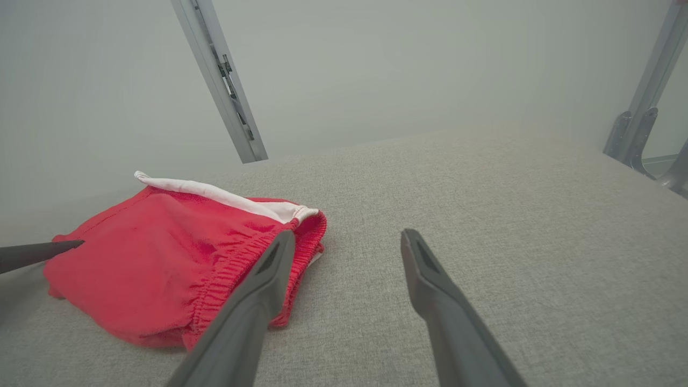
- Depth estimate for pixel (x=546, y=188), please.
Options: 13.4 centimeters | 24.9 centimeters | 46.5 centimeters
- 24.9 centimeters
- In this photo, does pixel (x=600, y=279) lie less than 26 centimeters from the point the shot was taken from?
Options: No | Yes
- Yes
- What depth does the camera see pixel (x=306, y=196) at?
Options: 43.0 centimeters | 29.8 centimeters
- 29.8 centimeters
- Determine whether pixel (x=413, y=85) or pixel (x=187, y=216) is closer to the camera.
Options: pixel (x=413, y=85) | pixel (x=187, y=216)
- pixel (x=187, y=216)
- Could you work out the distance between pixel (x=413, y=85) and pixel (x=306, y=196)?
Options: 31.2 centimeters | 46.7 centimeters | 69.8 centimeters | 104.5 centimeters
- 46.7 centimeters
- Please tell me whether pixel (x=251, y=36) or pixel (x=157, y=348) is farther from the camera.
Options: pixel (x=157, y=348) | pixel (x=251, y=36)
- pixel (x=251, y=36)
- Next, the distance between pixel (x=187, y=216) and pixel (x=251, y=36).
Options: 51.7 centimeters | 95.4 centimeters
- 51.7 centimeters
